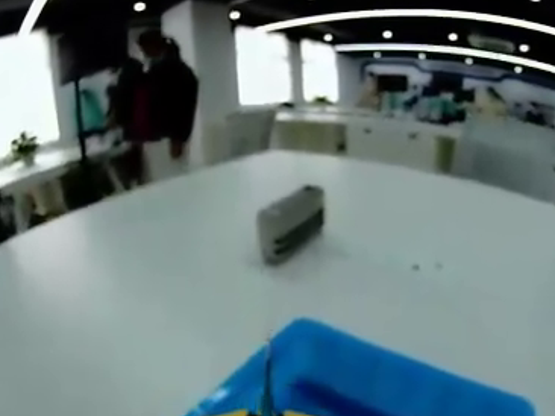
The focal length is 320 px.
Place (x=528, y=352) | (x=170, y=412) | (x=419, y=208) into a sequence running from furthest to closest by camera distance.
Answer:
(x=419, y=208)
(x=528, y=352)
(x=170, y=412)

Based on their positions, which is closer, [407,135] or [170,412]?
[170,412]

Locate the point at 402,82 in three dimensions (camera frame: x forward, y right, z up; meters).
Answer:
(4.973, 2.135, 2.207)

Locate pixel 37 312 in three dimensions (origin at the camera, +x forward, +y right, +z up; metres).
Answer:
(0.288, -0.284, -0.112)

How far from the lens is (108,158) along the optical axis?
2001mm

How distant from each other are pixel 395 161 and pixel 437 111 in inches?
120.89

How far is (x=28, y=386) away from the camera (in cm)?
18.5

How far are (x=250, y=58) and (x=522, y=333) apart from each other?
5.721 m

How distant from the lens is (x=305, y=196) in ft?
1.344

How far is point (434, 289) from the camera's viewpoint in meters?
0.315

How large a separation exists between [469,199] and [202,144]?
396.4 centimetres

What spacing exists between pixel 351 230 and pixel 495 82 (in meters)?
5.851

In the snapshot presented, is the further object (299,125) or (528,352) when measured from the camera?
(299,125)

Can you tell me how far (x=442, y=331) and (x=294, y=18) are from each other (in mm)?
5735

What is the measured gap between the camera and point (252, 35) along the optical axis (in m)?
5.131

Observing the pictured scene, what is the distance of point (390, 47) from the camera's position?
5.294 meters

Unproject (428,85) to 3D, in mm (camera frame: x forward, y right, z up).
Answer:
(5092, 2703, 2283)

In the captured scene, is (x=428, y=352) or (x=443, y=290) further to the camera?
(x=443, y=290)

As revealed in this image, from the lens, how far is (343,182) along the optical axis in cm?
71.6

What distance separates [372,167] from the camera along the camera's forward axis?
85.4cm

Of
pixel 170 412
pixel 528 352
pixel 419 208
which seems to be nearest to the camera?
pixel 170 412

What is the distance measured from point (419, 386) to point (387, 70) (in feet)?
20.704

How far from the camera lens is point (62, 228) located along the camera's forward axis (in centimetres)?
54.9
